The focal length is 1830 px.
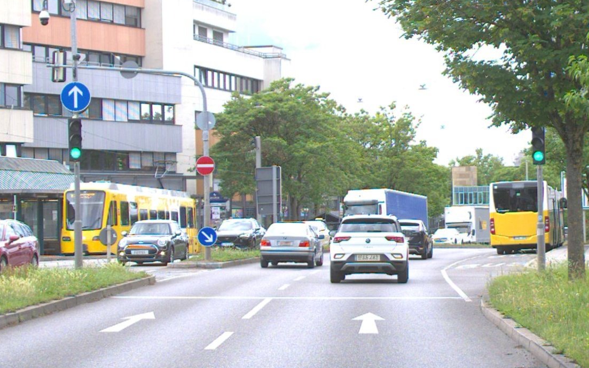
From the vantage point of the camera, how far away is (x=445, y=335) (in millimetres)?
22381

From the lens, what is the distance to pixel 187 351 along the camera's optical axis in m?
19.8

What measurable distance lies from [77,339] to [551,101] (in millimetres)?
11602

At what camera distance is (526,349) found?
784 inches

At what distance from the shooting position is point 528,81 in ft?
98.6

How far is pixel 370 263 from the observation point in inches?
1596

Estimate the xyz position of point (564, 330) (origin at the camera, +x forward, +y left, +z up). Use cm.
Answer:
(1959, -290, -157)

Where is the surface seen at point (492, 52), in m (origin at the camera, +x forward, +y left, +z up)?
(30.15, -3.27, 2.15)

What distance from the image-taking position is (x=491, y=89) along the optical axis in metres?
30.1

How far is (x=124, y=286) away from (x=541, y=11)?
982cm

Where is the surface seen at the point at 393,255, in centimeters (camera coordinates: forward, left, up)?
(4031, -219, -155)

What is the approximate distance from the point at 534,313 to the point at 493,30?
7.94 metres

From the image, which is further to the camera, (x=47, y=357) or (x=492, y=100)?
(x=492, y=100)

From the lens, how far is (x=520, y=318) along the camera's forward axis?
23622 millimetres

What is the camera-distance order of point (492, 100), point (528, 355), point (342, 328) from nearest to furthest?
point (528, 355) → point (342, 328) → point (492, 100)

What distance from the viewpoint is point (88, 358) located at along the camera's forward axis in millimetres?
18920

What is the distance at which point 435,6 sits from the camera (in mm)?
32710

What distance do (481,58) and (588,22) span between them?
2.03 metres

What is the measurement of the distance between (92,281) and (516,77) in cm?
837

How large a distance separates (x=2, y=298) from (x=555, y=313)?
7650mm

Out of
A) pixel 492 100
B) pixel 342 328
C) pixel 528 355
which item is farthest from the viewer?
pixel 492 100

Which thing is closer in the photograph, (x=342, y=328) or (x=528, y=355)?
(x=528, y=355)
